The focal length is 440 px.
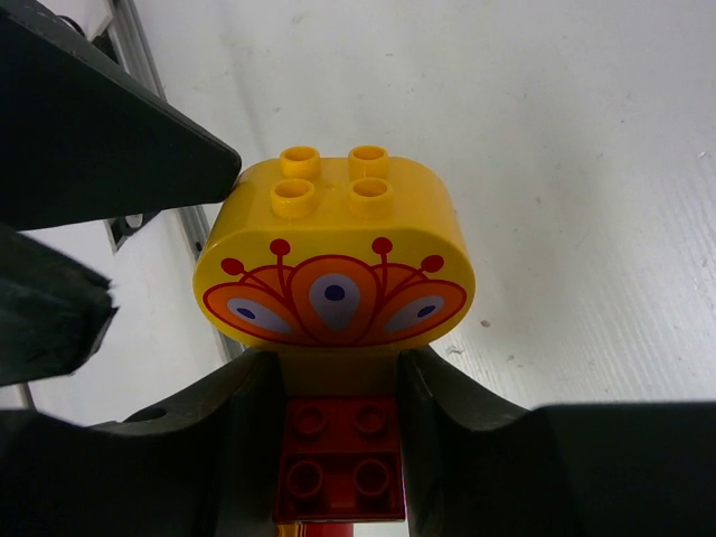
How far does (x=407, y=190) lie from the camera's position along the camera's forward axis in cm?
10.0

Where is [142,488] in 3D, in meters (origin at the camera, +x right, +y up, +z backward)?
(-0.025, -0.025, -0.050)

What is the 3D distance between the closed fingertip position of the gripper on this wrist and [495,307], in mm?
143

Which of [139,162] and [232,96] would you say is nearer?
[139,162]

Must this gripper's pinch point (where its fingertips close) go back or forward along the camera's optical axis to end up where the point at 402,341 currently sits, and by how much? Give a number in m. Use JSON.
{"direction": "back", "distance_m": 0.040}

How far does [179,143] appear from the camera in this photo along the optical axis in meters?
0.10

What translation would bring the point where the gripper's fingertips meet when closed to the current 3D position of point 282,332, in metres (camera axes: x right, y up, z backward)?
(-0.013, 0.005, 0.043)

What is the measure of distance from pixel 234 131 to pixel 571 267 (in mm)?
276

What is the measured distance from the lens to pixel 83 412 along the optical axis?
22.56 inches

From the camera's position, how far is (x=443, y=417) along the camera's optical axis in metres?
0.07

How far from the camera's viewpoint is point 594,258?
0.758 ft

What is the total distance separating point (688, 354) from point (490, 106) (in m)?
0.16

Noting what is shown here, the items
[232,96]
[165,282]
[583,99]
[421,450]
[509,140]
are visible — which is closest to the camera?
[421,450]

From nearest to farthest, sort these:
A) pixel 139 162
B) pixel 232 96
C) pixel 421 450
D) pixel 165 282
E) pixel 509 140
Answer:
pixel 421 450 < pixel 139 162 < pixel 509 140 < pixel 232 96 < pixel 165 282

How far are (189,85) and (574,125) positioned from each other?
0.32 meters

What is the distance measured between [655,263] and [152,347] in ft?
1.47

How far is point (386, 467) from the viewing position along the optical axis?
0.11 m

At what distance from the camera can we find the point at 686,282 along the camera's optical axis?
0.21 meters

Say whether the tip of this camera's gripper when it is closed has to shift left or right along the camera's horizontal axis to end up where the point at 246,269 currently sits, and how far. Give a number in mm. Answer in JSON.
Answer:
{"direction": "left", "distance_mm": 19}

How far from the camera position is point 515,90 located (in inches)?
9.52

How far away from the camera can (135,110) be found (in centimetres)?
9.7

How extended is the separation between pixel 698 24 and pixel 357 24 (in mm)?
187

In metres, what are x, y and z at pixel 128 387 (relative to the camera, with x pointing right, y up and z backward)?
(-0.266, -0.133, -0.503)

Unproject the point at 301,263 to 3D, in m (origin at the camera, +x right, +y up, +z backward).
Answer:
(-0.012, 0.002, -0.093)

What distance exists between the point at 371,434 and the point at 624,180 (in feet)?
0.62

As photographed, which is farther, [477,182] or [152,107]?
[477,182]

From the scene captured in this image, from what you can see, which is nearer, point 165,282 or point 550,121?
point 550,121
